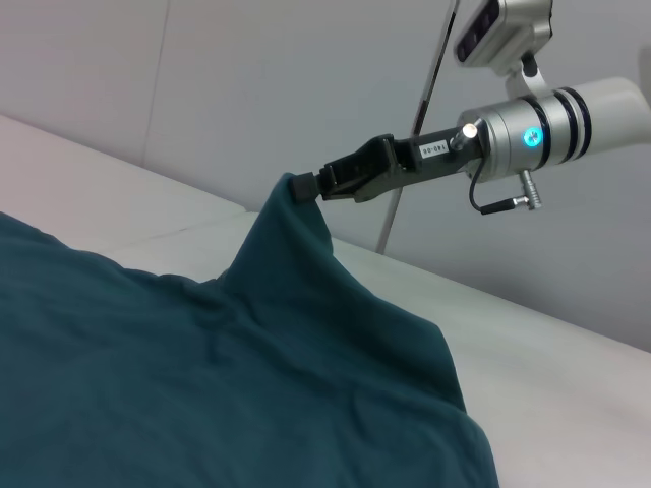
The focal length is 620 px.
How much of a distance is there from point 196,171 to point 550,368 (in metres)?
0.553

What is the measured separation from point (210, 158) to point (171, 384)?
549 mm

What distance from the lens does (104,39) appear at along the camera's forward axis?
0.911 metres

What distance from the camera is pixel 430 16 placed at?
0.747m

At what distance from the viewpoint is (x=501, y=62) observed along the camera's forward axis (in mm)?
496

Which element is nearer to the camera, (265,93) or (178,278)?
(178,278)

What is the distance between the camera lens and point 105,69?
3.023 feet

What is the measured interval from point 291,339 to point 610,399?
306mm

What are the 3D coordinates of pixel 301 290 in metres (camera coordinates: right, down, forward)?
(-0.014, 0.034, 0.500)

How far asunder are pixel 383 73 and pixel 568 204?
27.5cm

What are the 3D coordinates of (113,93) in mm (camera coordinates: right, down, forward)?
(-304, -231, 926)

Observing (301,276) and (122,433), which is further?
(301,276)

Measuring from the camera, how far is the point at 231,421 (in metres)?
0.374

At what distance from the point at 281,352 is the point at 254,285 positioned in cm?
8.2

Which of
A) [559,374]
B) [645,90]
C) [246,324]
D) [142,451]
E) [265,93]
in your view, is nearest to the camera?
[142,451]

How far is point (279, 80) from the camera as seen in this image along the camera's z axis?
32.71 inches

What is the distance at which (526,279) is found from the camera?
0.780 meters

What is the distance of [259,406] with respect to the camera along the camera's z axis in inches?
15.54

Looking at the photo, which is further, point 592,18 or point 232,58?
point 232,58

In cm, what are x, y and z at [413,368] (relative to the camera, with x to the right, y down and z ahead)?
(7.1, 9.0, 46.6)

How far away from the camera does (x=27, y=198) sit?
66.6 cm

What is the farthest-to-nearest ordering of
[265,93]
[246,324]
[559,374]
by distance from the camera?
[265,93], [559,374], [246,324]

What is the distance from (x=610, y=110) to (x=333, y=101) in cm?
41.1
